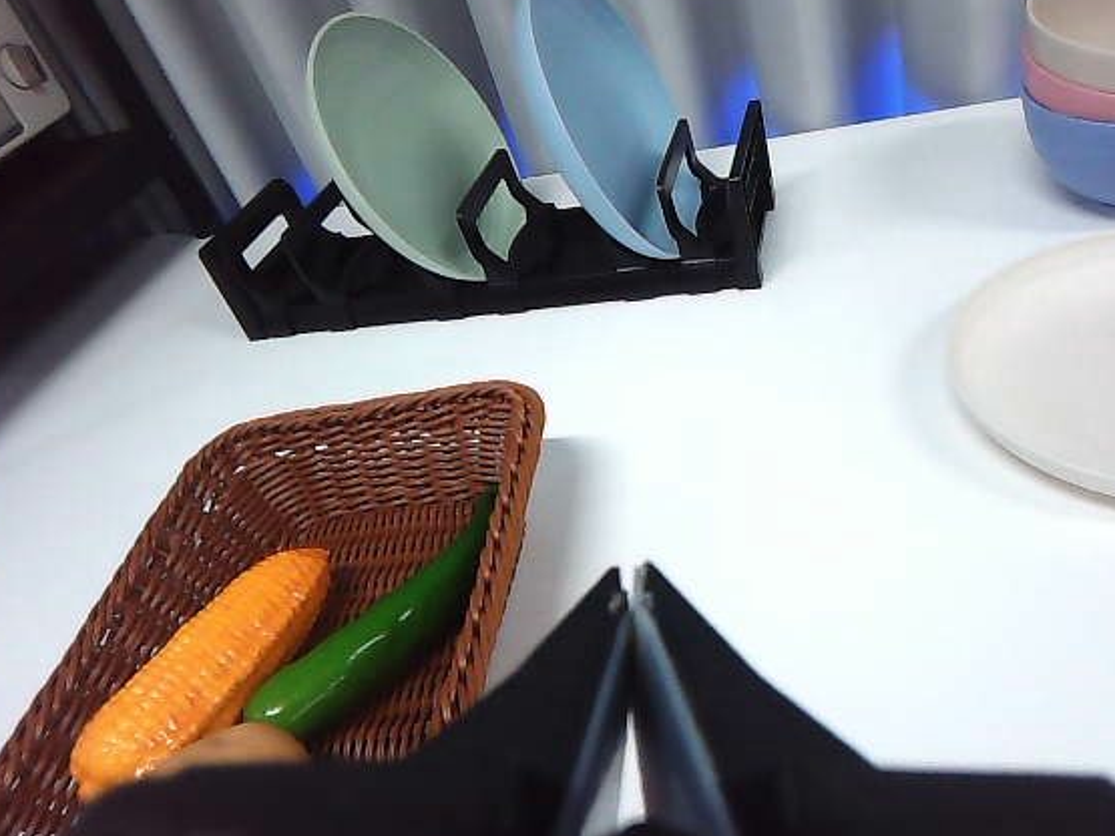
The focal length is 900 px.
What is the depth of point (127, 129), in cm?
84.8
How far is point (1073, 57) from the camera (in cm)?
48.6
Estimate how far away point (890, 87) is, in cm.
75.9
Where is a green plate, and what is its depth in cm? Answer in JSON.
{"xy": [398, 137], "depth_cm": 64.9}
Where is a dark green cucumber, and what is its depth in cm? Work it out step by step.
Position in the image: (378, 640)
Edge pixels: (372, 605), (418, 658)
Apparent span = sqrt((418 - 372)^2 + (658 - 605)^2) = 70 px
Actual span ≈ 3.0 cm
Distance from the camera = focal length * actual span / apparent span = 900 * 3.0 / 70 = 38.6 cm
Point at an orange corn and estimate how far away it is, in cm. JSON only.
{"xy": [205, 666], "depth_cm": 37.1}
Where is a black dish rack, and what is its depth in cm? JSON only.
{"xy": [485, 256], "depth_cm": 63.2}
